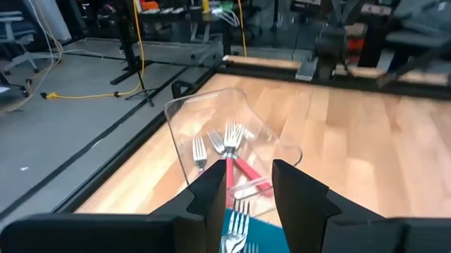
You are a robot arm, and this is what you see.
distance from fingertips to the pink handle at pixel <251, 173> = 13 inches.
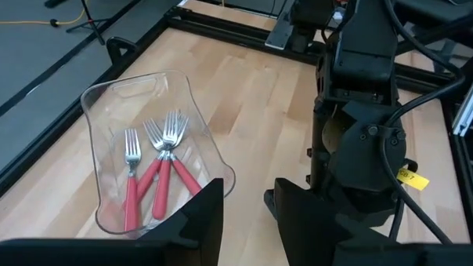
distance from fingertips to the pink handle at pixel <162, 188> = 13 inches.
